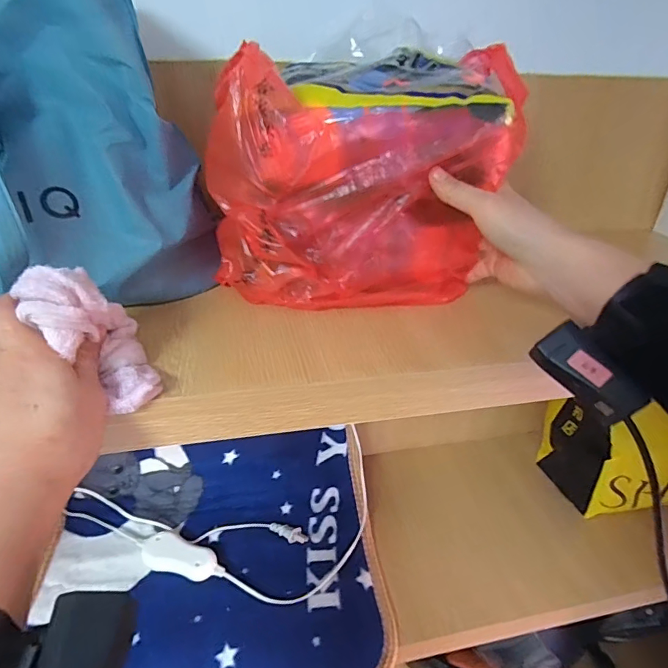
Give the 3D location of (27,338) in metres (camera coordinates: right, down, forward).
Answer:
(-0.176, 0.003, 0.259)

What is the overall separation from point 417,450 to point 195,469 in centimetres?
36.5

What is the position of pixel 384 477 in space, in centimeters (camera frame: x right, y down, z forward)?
(8.1, 23.1, 72.3)

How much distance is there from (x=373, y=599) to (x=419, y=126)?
1.696ft

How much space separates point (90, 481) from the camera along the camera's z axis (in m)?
0.621

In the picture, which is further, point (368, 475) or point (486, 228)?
point (368, 475)

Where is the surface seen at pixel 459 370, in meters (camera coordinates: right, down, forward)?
(0.094, 0.027, 0.338)

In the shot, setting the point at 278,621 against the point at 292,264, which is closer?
the point at 292,264

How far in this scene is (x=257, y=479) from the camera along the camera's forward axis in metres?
0.642

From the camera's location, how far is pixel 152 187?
376 mm

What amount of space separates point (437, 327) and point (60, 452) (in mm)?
288

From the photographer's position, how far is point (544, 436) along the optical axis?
2.591ft

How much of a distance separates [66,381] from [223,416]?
0.097 m

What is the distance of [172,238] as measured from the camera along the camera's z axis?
1.215 feet

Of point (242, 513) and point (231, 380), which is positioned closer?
point (231, 380)

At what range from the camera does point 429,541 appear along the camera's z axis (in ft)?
2.048

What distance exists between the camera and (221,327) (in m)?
0.376

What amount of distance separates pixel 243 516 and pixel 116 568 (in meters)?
0.162

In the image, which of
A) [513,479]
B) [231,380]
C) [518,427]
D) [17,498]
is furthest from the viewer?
[518,427]

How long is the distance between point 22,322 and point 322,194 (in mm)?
222

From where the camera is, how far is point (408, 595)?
1.828 ft

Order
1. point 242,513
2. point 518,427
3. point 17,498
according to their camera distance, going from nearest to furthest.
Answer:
point 17,498, point 242,513, point 518,427

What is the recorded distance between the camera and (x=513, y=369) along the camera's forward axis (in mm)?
353
